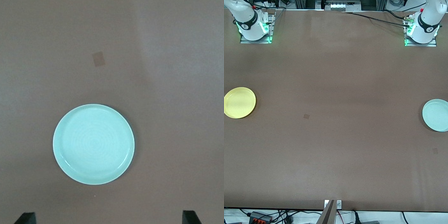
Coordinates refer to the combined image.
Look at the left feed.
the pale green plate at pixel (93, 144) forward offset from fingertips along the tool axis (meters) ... 0.407
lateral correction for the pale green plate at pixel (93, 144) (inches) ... left 2.6
